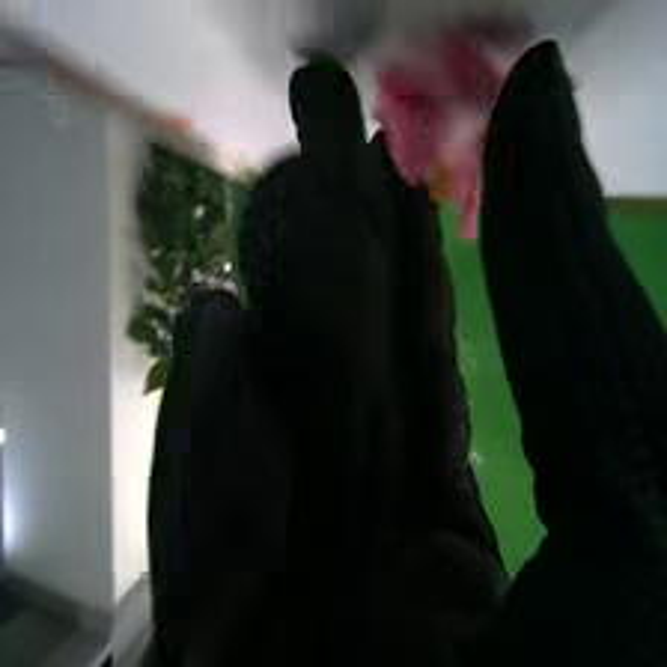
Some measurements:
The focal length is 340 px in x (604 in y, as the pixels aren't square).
* **range to pixel <43, 346> (metres):** 2.54
* **estimated depth of pixel <75, 320> (metres):** 2.49
* **lens-to-pixel <13, 290> distance (metres):** 2.55
* **estimated 3D distance, pixel <1, 376> to pixel <174, 171> (metres):** 1.61
* **pixel <43, 346> → pixel <46, 409> length (metres):** 0.27
* **depth to pixel <64, 570> (metres):** 2.63
